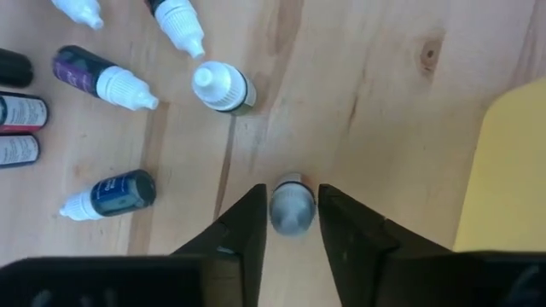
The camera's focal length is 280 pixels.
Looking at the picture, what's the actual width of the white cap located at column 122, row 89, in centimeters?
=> 1.5 cm
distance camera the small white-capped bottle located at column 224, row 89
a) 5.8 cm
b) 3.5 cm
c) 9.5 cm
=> c
